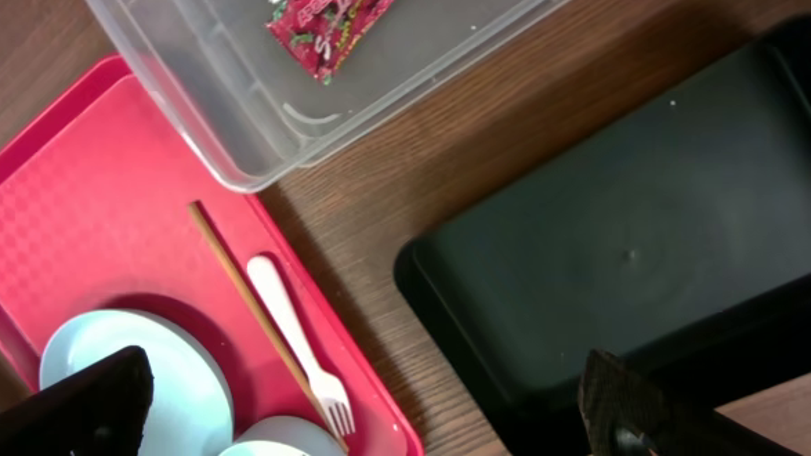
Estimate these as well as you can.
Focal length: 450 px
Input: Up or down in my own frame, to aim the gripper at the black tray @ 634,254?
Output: Down.
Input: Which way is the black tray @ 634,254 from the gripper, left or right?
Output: Right.
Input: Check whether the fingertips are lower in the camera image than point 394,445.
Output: No.
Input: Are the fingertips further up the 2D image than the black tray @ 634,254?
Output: No.
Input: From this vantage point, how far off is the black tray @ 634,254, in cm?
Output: 29.4 cm.
